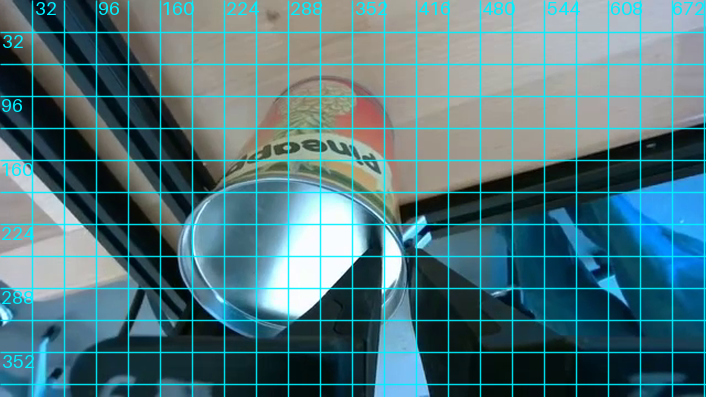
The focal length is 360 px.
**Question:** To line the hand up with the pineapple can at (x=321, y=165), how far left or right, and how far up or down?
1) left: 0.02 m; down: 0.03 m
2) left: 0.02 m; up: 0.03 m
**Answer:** 2)

